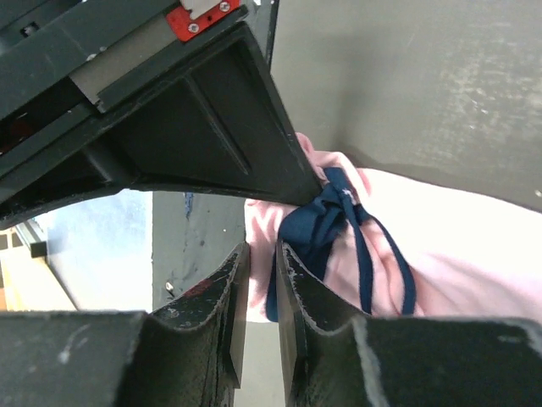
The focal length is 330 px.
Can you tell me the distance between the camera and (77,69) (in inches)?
3.15

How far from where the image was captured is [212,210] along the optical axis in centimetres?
23.1

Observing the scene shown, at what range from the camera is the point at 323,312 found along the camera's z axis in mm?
77

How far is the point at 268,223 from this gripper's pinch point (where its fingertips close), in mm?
13

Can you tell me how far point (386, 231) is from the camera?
0.13m

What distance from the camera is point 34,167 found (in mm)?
92

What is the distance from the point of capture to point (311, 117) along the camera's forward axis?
0.17 m

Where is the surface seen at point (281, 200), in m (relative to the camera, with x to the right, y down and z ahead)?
(0.005, -0.002, 0.142)

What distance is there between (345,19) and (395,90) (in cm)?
4.1

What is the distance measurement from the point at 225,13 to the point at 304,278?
0.254ft

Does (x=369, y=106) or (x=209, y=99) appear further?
(x=369, y=106)

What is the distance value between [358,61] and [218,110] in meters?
0.07

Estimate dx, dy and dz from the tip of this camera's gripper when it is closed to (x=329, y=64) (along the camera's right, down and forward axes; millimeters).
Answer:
(31, -86, 5)

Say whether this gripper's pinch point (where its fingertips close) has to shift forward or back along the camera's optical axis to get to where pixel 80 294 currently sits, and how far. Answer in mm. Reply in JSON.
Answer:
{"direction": "forward", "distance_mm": 344}

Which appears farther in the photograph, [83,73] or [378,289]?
[378,289]

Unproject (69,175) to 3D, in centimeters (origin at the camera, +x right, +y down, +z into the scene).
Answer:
(-6.6, -1.0, 10.9)

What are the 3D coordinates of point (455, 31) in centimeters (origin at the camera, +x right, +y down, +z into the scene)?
(6.6, -6.2, 11.7)

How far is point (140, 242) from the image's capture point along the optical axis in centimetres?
31.6

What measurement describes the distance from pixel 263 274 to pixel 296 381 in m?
0.07

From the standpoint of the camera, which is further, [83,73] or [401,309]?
[401,309]

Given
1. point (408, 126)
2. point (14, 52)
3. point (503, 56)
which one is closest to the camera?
point (14, 52)

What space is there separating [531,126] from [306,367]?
105mm

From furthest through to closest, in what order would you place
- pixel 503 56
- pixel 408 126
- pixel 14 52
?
pixel 408 126
pixel 503 56
pixel 14 52

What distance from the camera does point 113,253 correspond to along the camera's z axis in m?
0.37

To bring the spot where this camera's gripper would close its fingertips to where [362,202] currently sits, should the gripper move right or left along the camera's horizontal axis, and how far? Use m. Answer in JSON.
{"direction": "right", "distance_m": 0.042}

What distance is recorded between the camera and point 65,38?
0.07 metres
